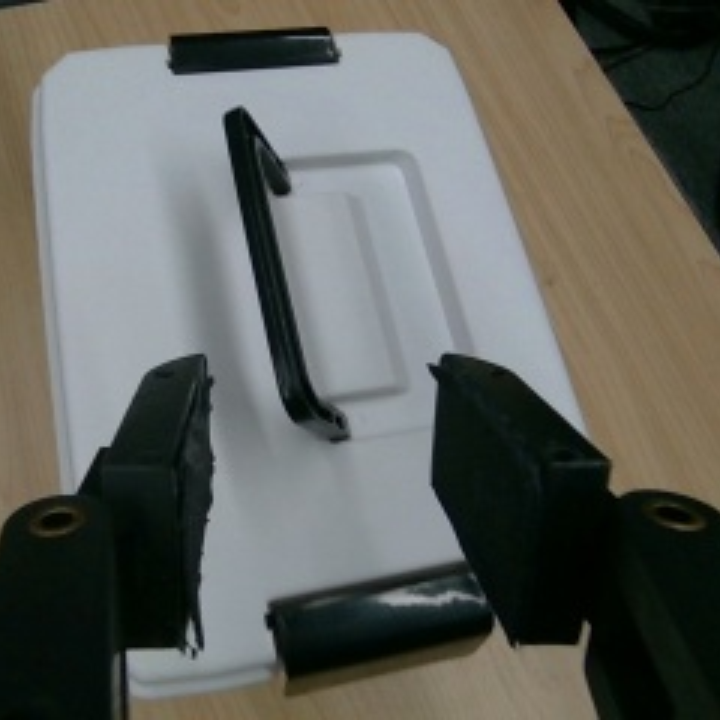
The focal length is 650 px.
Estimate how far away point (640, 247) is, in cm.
42.8
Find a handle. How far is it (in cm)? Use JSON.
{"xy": [271, 256], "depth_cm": 19.1}
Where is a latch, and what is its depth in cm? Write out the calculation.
Location: (376, 616)
Edge pixels: (371, 579), (388, 658)
Apparent size = sqrt((388 - 371)**2 + (658 - 579)**2) = 81 px
Actual size ~ 2.3 cm
Depth = focal length * actual size / apparent size = 650 * 2.3 / 81 = 18.5 cm
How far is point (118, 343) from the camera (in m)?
0.214
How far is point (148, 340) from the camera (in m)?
0.216
